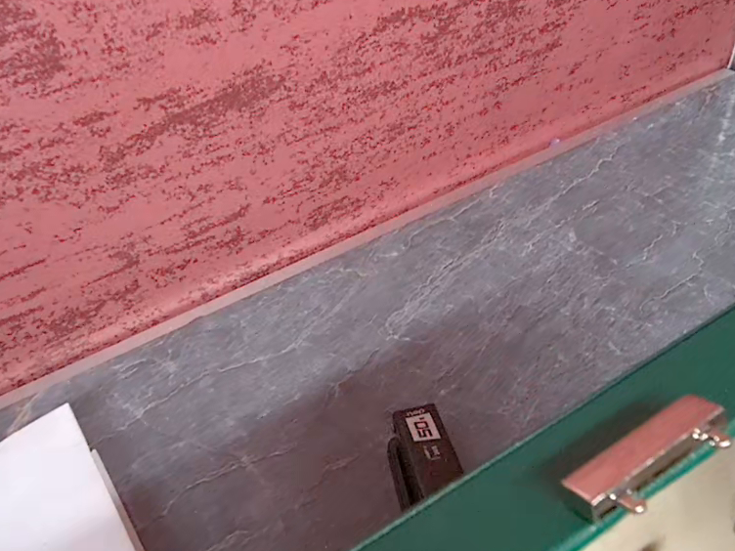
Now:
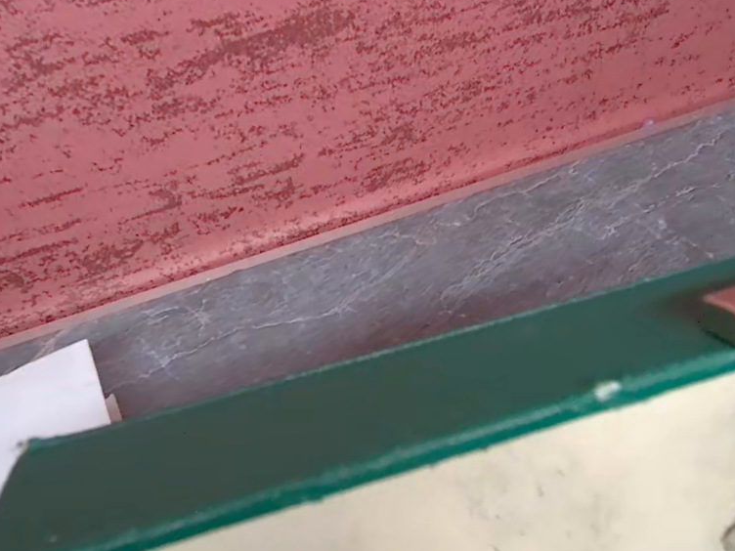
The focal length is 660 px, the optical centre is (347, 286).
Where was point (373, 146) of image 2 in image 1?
[312, 189]
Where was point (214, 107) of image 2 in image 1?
[163, 173]
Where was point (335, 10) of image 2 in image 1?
[267, 75]
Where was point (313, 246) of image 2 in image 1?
[265, 288]
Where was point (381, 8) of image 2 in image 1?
[309, 69]
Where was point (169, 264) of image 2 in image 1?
[131, 318]
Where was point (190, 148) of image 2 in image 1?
[144, 212]
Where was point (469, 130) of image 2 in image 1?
[397, 166]
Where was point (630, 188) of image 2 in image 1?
[543, 206]
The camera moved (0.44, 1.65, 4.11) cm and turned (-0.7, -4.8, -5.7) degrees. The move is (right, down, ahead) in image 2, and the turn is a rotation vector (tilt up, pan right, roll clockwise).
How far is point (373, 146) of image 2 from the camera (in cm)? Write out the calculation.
Match in image 1: (312, 189)
Lens distortion: small, but non-square pixels can throw off triangulation
Estimated depth ≈ 46.0 cm
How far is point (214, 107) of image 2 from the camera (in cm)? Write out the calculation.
Match in image 1: (163, 173)
Lens distortion: small, but non-square pixels can throw off triangulation
Estimated depth ≈ 40.0 cm
